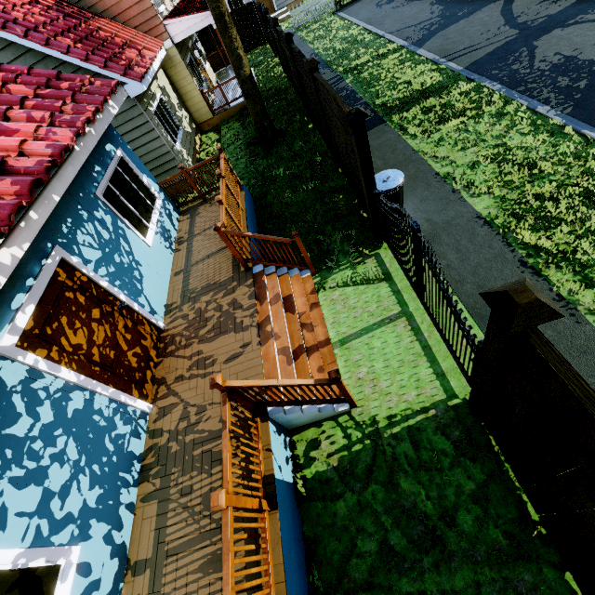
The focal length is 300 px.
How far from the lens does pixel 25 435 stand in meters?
3.07

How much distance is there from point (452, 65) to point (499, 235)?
8238 millimetres

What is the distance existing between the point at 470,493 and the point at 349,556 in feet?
5.27

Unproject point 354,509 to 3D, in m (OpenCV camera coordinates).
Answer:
(0.72, 2.66, 3.73)

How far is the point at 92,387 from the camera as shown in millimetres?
3928

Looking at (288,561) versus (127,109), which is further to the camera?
(127,109)

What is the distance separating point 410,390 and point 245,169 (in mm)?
8975

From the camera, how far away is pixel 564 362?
1847mm

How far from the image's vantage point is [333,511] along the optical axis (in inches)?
149

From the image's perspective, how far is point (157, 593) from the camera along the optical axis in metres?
3.27

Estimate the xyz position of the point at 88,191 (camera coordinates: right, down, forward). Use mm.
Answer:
(-3680, -1861, 5246)

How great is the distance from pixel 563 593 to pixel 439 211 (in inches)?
227

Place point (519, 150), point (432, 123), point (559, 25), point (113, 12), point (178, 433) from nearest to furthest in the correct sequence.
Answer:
point (178, 433), point (519, 150), point (432, 123), point (559, 25), point (113, 12)

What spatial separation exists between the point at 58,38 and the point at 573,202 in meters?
12.7

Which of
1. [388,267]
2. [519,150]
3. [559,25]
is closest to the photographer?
[388,267]

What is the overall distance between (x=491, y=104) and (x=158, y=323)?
9.65m

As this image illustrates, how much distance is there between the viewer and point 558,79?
7.57 meters

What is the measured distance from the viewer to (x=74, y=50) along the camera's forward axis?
779 cm

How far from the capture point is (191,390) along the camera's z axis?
4.71 meters

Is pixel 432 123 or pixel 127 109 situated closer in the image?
pixel 432 123

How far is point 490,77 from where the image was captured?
875cm

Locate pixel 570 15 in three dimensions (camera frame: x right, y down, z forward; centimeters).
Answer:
(837, -865, 912)

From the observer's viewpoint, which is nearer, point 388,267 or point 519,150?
point 388,267
